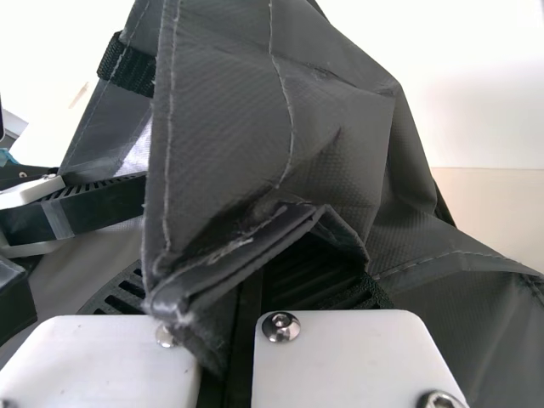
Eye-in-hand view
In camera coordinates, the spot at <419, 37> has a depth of two hundred seventy-seven millimetres.
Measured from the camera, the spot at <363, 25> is two hundred ninety-two millimetres away.
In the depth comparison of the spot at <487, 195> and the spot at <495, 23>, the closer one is the spot at <495, 23>.
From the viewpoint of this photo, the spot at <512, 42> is two hundred forty-five millimetres away.
